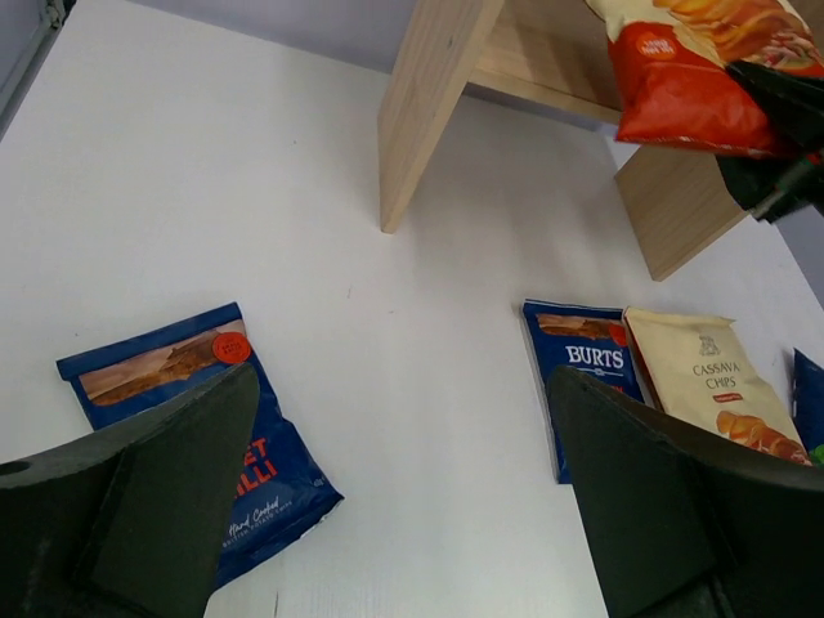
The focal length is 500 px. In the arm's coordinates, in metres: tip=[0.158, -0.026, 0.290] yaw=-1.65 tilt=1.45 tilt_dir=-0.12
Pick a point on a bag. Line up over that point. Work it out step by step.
Bag: at (119, 380)
Going straight down, the gripper lands at: (292, 528)
Gap right in the picture ≈ -0.139 m
Gap up in the picture ≈ 0.089 m
Picture right, in the arm's axes = (cos(yaw), sin(yaw)) = (cos(-1.65), sin(-1.65)) = (-0.079, -0.997)
Picture up, in the arm's axes = (-sin(yaw), cos(yaw)) = (0.997, -0.079)
Move = gap right × picture right + gap up × picture up = -0.139 × (-0.079, -0.997) + 0.089 × (0.997, -0.079) = (0.100, 0.132) m
Goal = tip + move = (0.158, -0.026) + (0.100, 0.132) = (0.258, 0.106) m
Length of the move = √(0.100² + 0.132²) = 0.166 m
Already lined up (within 0.02 m)? 0.166 ≥ 0.02, so no
